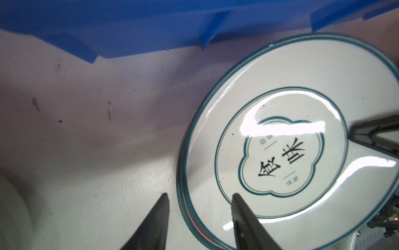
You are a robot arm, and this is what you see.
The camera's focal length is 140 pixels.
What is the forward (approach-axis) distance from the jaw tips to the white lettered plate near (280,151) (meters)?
Around 0.046 m to go.

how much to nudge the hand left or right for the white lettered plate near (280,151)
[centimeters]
7.8 cm to the right to line up with the white lettered plate near (280,151).

